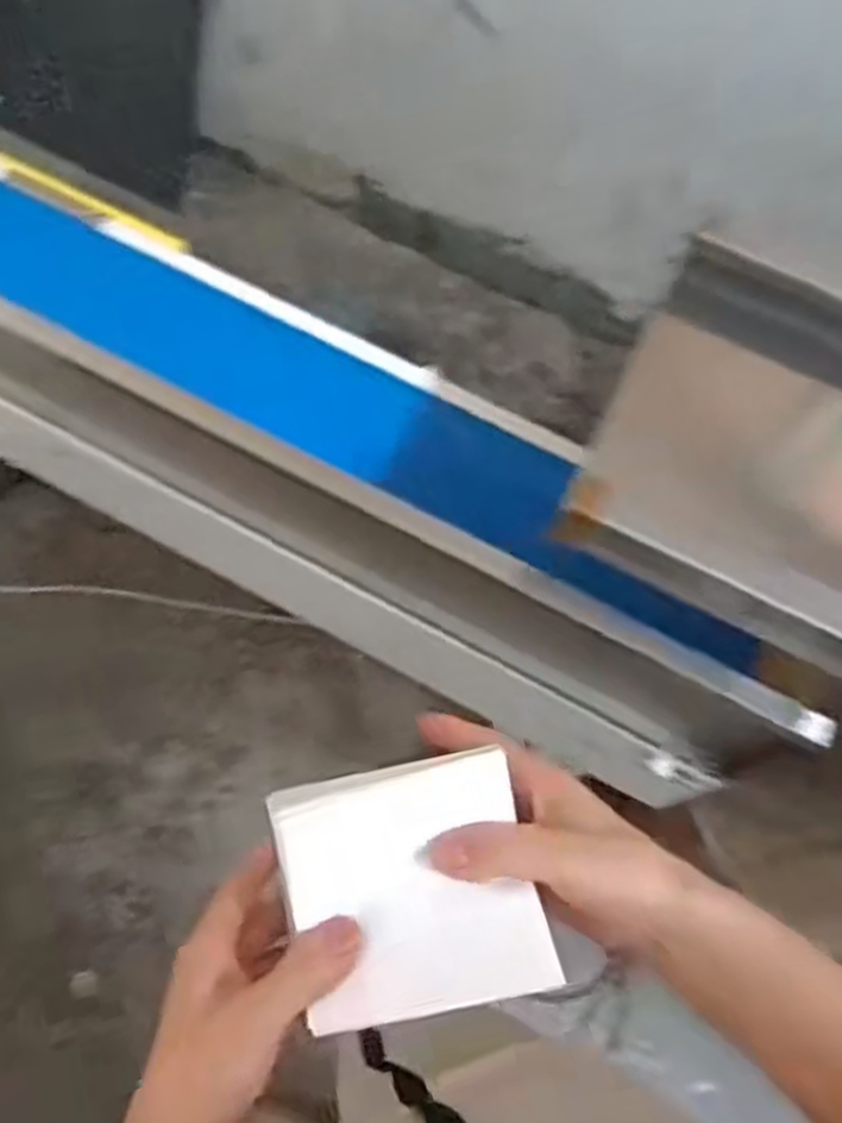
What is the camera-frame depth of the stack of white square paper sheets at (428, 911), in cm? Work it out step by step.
Opposite edges: (293, 932), (529, 884)
Real size across the view ≈ 11.4 cm
Apparent size = √((529 - 293)² + (932 - 884)²) = 241 px
Focal length ≈ 920 px
Depth = focal length · real size / apparent size = 920 · 11.4 / 241 = 43.5 cm
